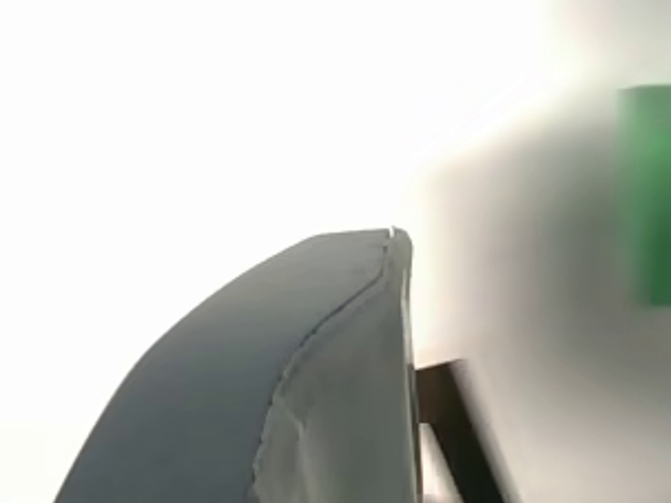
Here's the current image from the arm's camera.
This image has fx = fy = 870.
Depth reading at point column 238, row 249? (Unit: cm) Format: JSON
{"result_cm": 24.4}
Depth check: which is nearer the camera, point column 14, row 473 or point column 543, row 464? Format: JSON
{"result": "point column 543, row 464"}
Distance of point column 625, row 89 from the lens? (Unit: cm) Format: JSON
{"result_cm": 20.5}
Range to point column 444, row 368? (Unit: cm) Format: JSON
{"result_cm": 24.8}
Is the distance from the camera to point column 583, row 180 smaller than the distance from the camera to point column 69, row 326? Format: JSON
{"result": true}
